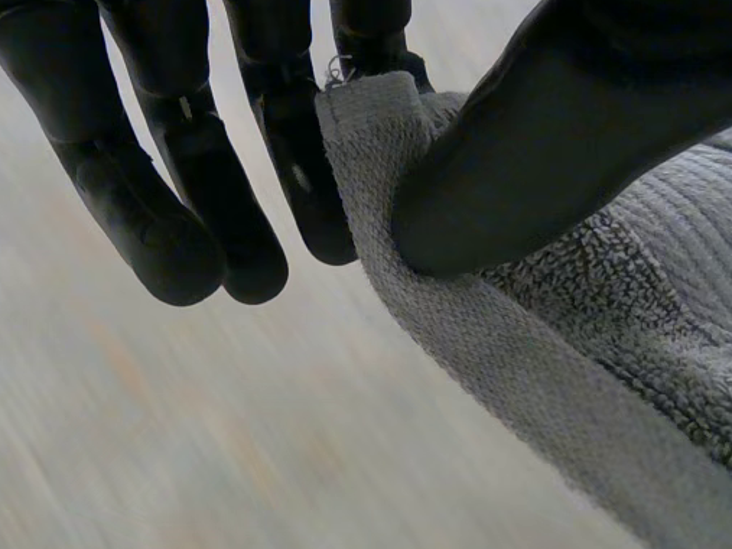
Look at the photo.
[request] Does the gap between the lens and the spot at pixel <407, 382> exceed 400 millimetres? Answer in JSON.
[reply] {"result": true}
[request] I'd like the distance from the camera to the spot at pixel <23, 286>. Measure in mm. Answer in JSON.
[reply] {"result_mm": 553}
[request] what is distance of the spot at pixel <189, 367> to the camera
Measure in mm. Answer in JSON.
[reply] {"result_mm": 523}
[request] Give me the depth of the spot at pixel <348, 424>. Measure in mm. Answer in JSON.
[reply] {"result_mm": 507}
